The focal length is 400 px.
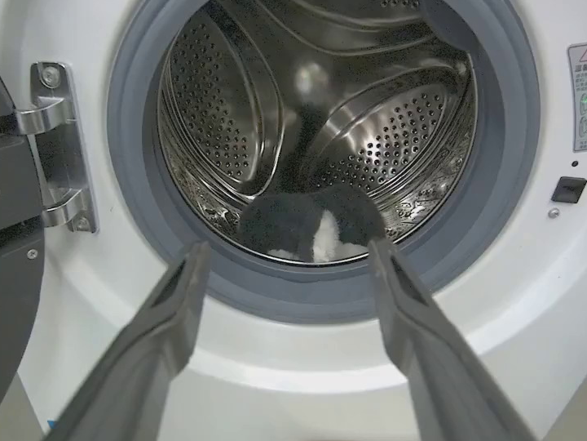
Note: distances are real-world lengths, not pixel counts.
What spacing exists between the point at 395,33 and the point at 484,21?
397mm

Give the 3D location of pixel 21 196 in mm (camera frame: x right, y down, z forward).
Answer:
(-193, -17, 279)

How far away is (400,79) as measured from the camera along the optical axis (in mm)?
667

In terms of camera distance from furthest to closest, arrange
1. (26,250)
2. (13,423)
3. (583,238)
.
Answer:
(13,423)
(583,238)
(26,250)

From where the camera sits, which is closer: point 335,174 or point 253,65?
point 253,65

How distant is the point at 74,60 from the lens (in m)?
0.29

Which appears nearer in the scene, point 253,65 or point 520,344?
point 520,344

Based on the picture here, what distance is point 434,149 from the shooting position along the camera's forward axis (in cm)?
70.3

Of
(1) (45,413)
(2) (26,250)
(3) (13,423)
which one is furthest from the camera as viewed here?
(3) (13,423)

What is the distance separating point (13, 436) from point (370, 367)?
55.6 cm

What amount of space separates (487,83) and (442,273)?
0.17 meters

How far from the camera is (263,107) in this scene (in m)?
0.69

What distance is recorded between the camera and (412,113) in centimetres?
69.4

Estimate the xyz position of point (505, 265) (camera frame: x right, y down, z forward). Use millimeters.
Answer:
(192, 41, 359)

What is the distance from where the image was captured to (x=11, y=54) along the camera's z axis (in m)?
0.28

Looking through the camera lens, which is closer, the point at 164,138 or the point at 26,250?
the point at 26,250

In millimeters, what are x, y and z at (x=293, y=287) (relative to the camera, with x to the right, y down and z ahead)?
(-2, 71, 421)

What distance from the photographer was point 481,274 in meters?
0.37

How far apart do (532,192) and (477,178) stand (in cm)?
4.5

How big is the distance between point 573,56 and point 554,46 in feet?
0.05

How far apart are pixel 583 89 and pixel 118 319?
0.44 meters

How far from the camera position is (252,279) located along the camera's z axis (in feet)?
1.36

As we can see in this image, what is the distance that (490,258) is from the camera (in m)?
0.36
